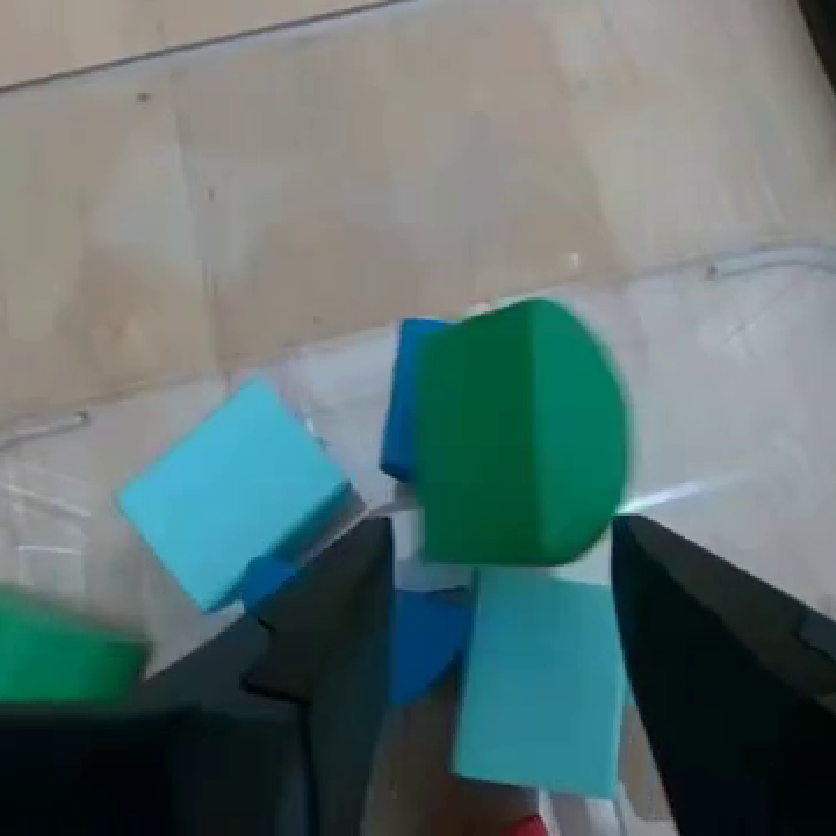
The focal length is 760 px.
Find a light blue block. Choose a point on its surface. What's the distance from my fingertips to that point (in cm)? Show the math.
Where the fingertips would meet: pixel (503, 553), depth ≈ 10.9 cm
Light blue block: pixel (231, 500), depth ≈ 14.2 cm
Ahead = object depth − fingertip depth = 14.2 − 10.9 = 3.3 cm
Right of the fingertips ≈ -4.8 cm
Down from the fingertips ≈ -0.4 cm
Distance = √(ahead² + right² + down²) = √(3.3² + (-4.8)² + (-0.4)²) = 5.8 cm
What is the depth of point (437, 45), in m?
0.189
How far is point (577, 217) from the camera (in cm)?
17.7
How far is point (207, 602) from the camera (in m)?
0.138
